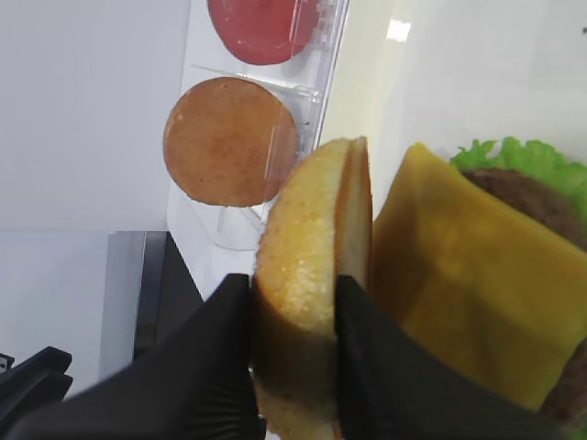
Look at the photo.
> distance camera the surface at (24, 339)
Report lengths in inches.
approx. 52 in
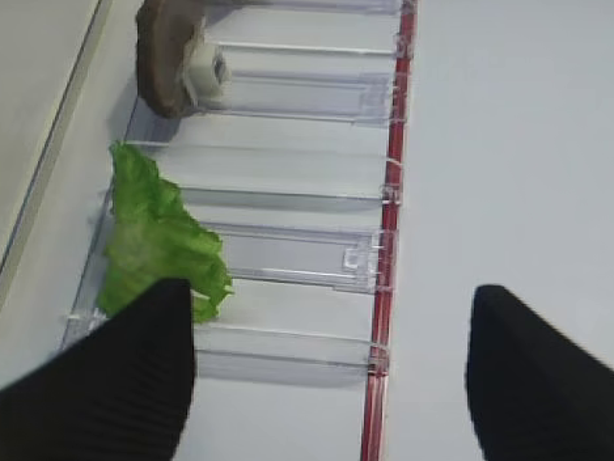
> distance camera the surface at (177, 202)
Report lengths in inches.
approx. 13 in
